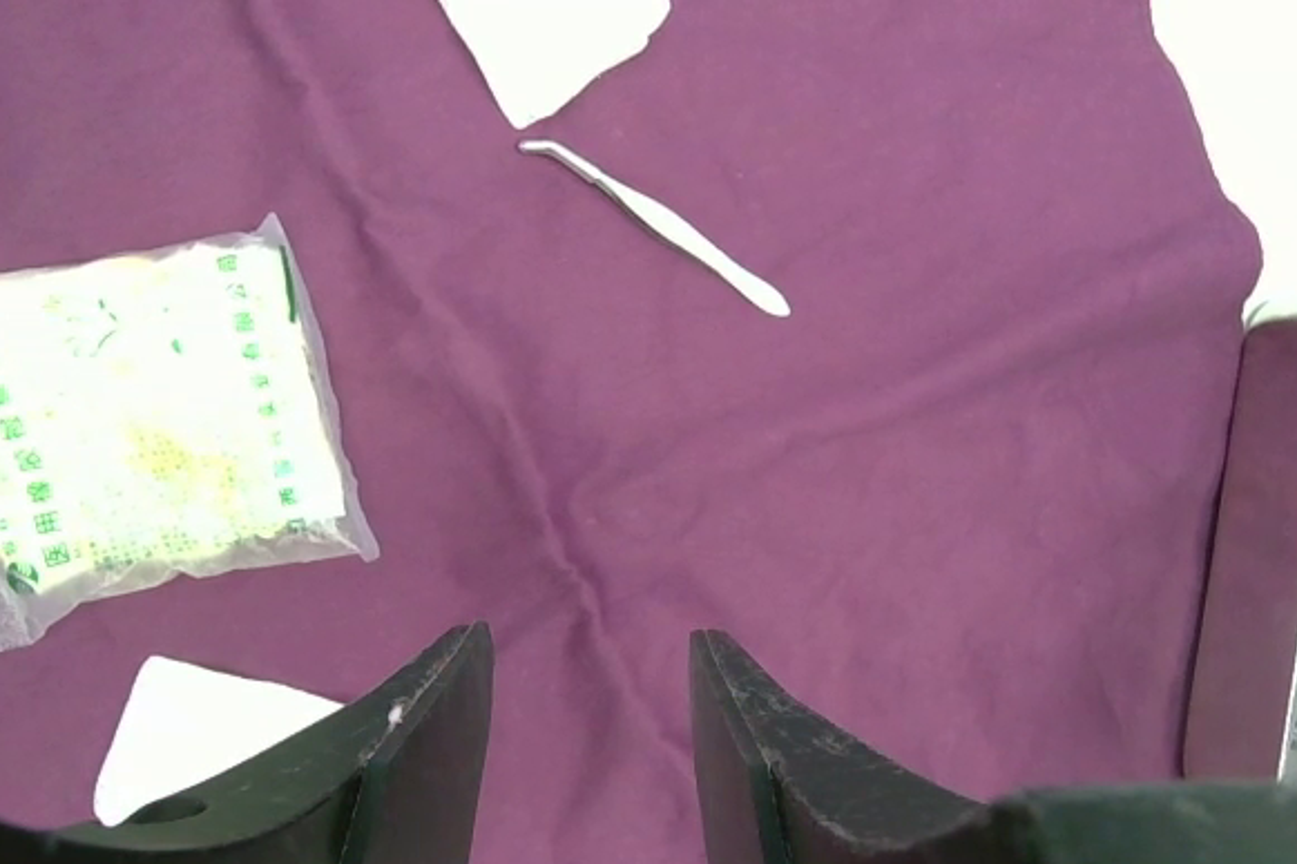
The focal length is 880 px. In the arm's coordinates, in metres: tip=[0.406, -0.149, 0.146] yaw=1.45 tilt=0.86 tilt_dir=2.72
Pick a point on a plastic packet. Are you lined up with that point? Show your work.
Plastic packet: pixel (121, 418)
Spot straight below the gripper: (469, 571)
Error right in the image ~ -0.092 m
Error up in the image ~ 0.046 m
Image right, in the arm's axes = (cos(yaw), sin(yaw)) = (cos(1.45), sin(1.45)) = (0.121, 0.993)
Image up, in the arm's axes = (-sin(yaw), cos(yaw)) = (-0.993, 0.121)
Move = error right * image right + error up * image up = -0.092 * (0.121, 0.993) + 0.046 * (-0.993, 0.121) = (-0.057, -0.086) m
New position = tip + move = (0.406, -0.149) + (-0.057, -0.086) = (0.349, -0.235) m
Distance to move = sqrt((-0.057)**2 + (-0.086)**2) = 0.103 m
Lined up (within 0.02 m)? 0.103 >= 0.02, so no
